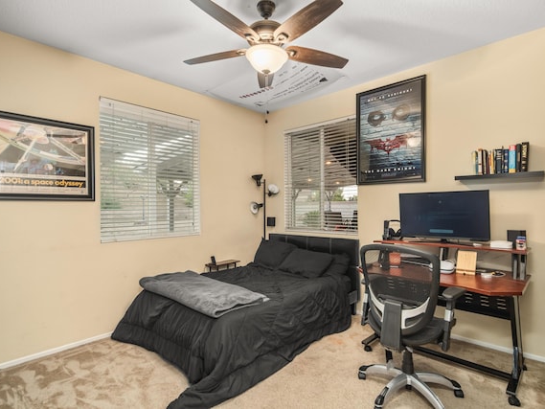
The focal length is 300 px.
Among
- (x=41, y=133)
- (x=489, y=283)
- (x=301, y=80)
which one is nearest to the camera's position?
(x=489, y=283)

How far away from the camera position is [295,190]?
429 cm

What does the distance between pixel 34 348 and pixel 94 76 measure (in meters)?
2.49

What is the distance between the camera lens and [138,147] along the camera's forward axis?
3260mm

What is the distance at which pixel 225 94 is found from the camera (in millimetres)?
3737

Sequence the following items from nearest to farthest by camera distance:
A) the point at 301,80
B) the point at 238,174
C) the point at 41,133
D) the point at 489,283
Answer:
the point at 489,283
the point at 41,133
the point at 301,80
the point at 238,174

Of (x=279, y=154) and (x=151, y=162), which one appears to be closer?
(x=151, y=162)

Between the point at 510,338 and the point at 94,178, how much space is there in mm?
4026

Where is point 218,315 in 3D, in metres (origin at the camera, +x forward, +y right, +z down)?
(2.19, -0.39, 0.81)

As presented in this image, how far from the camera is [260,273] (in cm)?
356

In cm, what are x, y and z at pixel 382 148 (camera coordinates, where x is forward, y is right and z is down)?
(329, 122, -61)

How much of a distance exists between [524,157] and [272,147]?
2.98 metres

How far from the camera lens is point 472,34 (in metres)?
2.48

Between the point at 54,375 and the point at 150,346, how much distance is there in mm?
680

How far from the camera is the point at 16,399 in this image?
201 cm

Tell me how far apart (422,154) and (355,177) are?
2.75 feet

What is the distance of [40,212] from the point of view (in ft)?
8.54

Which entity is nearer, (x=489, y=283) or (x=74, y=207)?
(x=489, y=283)

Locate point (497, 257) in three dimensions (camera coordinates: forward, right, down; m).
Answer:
(2.61, 1.98, 0.46)

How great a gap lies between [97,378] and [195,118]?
2.81 meters

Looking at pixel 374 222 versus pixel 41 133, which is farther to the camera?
pixel 374 222

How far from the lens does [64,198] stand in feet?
8.91

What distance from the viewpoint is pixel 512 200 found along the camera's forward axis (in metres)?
2.53
